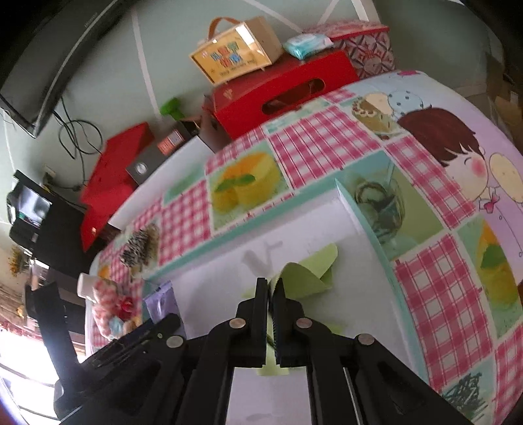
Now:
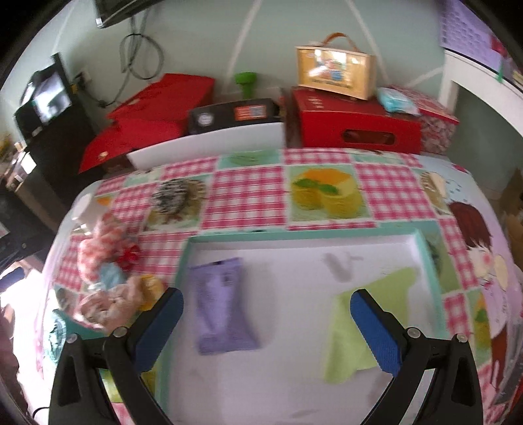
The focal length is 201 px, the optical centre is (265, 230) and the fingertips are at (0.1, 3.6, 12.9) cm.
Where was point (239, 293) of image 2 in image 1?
[179, 314]
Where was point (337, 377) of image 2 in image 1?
[276, 376]
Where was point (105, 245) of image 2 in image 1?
[105, 306]
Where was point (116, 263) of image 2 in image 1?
[117, 316]
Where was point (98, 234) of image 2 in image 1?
[98, 300]
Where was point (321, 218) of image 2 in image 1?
[239, 215]
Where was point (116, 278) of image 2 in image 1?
[119, 327]
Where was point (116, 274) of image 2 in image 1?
[119, 324]
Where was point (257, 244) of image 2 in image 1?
[188, 265]
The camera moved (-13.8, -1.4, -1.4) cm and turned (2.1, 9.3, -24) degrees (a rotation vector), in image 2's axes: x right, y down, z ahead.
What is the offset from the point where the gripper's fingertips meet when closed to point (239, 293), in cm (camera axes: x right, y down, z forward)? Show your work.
Match in image 1: (179, 314)
Lens distortion: too large to triangulate
Depth by eye: about 20.1 cm
Right of the camera: about -2.7 cm
Down from the camera: about 6.6 cm
From the fingertips = (right, down, depth) - fingertips = (-2.7, 6.6, 20.1) - (0.1, 3.6, 12.9) = (-2.8, 3.0, 7.2) cm
Would closing now pinch that exact spot? no
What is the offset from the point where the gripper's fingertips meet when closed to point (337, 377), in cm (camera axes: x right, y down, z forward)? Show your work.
Match in image 1: (276, 376)
Lens distortion: too large to triangulate
Depth by eye: about 14.2 cm
Right of the camera: about 6.7 cm
Down from the camera: about 13.7 cm
From the fingertips = (right, down, depth) - fingertips = (6.7, 13.7, 14.2) - (0.1, 3.6, 12.9) = (6.6, 10.1, 1.3) cm
Would closing now pinch that exact spot? no
